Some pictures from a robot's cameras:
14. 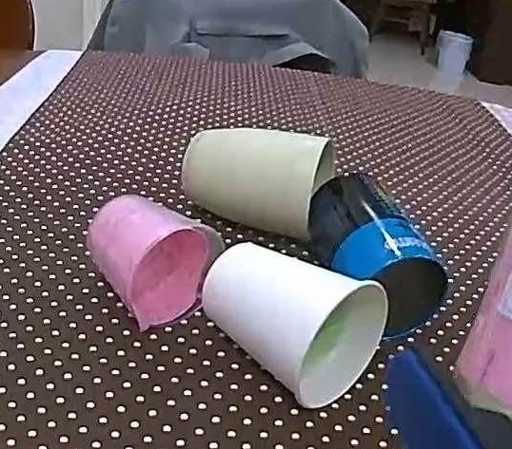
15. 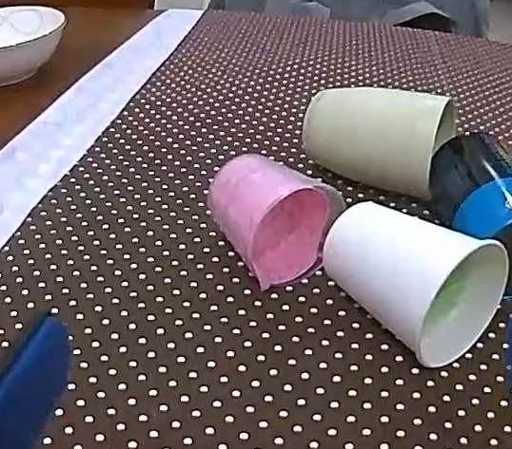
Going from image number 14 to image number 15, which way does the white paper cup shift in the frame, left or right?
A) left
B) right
B
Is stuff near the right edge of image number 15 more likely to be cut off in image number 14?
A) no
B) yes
A
